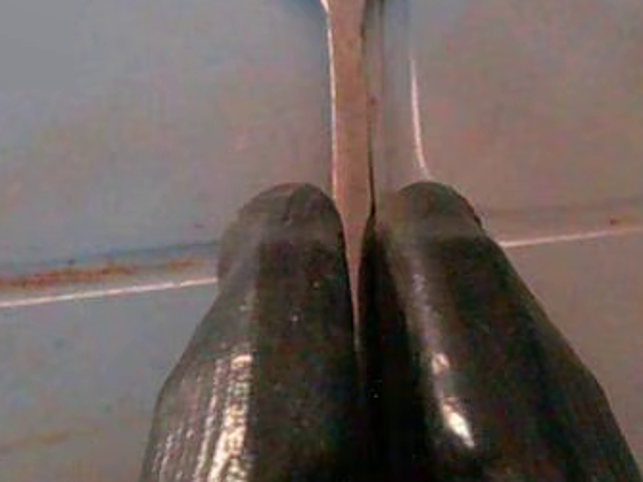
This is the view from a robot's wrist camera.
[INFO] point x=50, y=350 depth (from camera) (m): 0.096
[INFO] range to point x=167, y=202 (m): 0.104
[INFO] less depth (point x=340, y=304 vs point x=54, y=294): point x=340, y=304
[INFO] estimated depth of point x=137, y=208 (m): 0.104
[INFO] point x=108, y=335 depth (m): 0.097
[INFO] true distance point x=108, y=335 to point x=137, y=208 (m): 0.017
